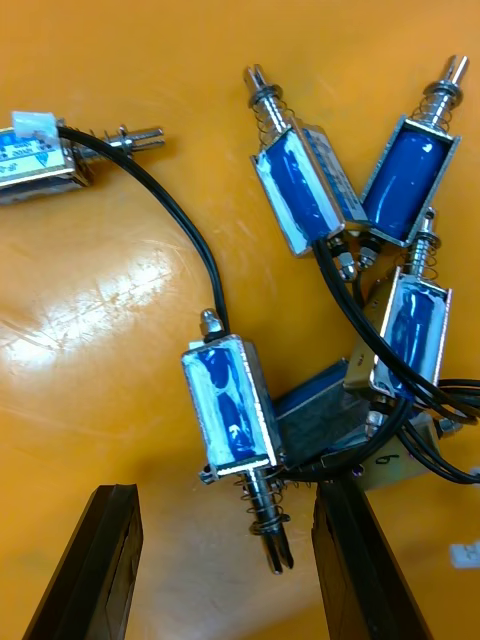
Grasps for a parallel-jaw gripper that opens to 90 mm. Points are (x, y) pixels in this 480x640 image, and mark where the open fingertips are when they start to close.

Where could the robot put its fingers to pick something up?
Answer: [[259, 290], [429, 241]]

